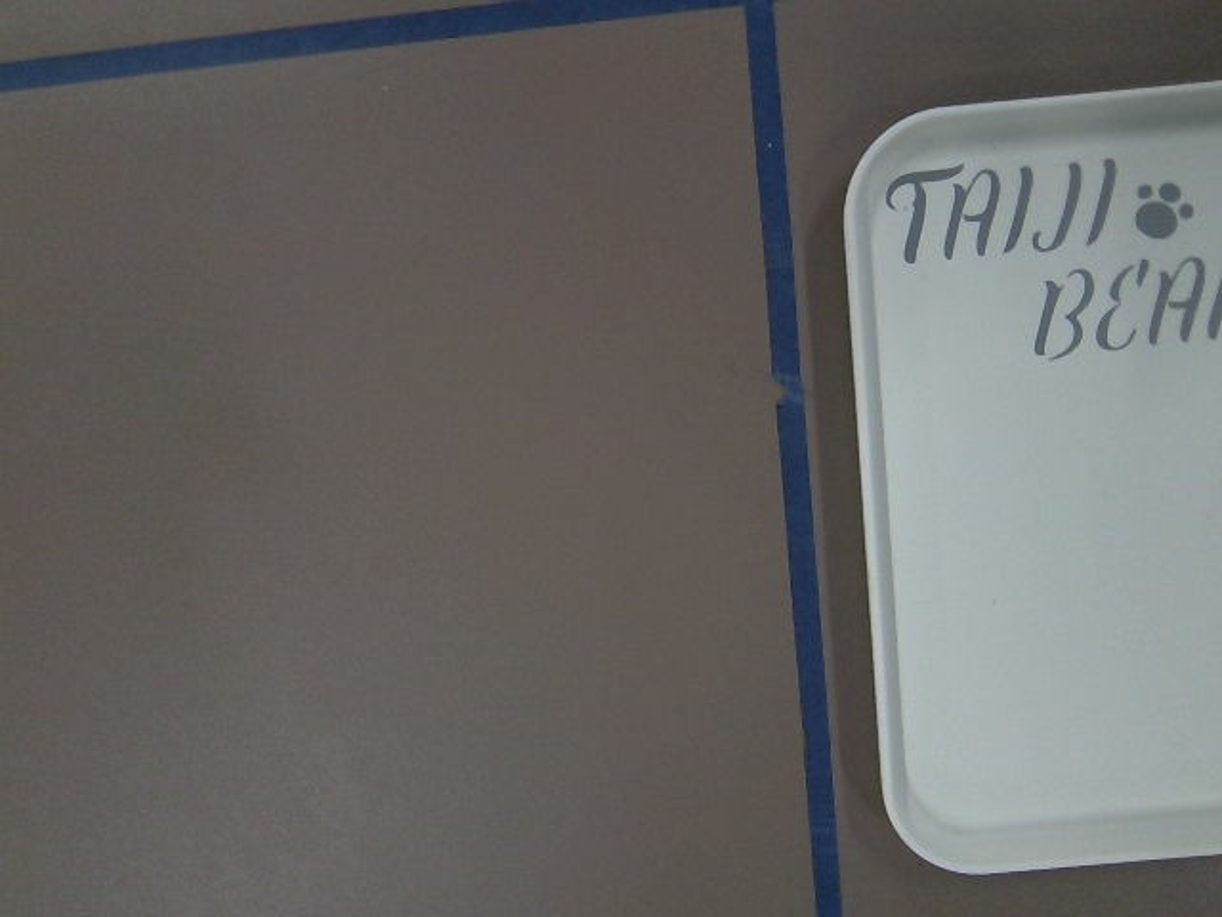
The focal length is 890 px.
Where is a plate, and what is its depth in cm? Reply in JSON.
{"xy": [1053, 572], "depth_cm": 31.4}
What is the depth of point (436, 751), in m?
0.331
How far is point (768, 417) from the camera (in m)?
0.314
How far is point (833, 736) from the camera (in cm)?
32.5
